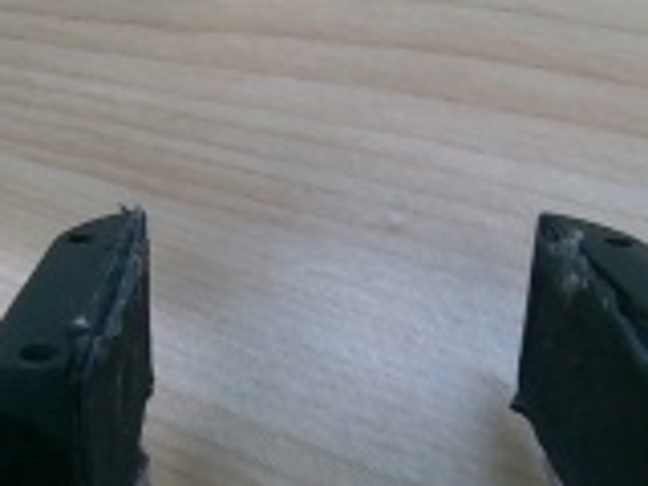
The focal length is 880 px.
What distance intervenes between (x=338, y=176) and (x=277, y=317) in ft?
0.084

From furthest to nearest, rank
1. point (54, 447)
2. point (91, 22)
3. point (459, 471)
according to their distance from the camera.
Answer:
point (91, 22) > point (459, 471) > point (54, 447)

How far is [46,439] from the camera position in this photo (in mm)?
70

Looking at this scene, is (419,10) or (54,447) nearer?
(54,447)

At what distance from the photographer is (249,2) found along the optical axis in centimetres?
15.6

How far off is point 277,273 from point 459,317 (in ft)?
0.088

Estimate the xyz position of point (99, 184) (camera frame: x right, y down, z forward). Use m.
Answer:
(-0.036, -0.009, 0.137)

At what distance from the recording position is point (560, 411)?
96mm

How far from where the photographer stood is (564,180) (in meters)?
0.135

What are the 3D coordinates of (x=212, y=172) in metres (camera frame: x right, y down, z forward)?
(-0.018, -0.011, 0.138)

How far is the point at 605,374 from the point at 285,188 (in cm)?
6.6

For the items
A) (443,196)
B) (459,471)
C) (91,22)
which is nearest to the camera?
(459,471)

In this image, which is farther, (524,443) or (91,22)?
(91,22)

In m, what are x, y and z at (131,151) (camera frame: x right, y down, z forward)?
(-0.031, -0.015, 0.140)

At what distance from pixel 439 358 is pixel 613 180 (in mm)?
40

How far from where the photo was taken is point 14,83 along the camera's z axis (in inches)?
5.84

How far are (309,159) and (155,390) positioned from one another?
0.142ft

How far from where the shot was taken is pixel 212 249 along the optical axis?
131mm

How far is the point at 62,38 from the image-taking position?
153 millimetres

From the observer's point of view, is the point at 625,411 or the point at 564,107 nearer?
the point at 625,411

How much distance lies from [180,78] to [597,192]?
6.9 centimetres

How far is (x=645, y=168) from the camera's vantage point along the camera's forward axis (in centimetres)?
13.6

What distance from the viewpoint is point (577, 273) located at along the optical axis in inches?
3.44
